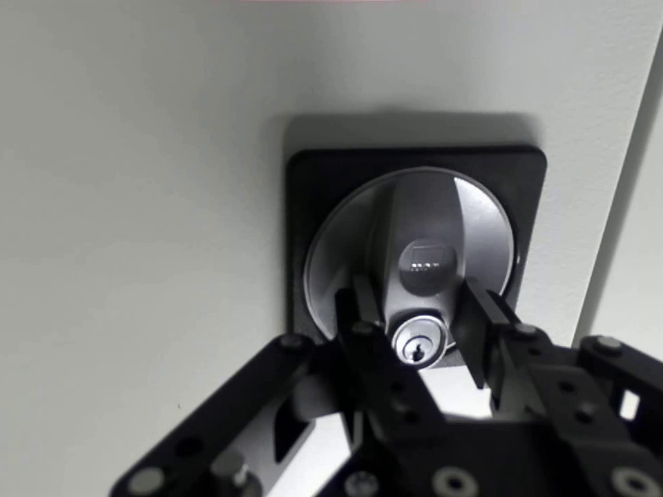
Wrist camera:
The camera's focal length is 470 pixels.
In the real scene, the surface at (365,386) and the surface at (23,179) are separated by 12cm, point to point.
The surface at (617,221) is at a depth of 19cm.
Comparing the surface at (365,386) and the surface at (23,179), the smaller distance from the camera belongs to the surface at (365,386).
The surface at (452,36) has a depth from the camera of 14cm.
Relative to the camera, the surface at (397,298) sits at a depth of 16cm.
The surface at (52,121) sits 13cm from the camera.
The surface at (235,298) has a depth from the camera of 17cm.
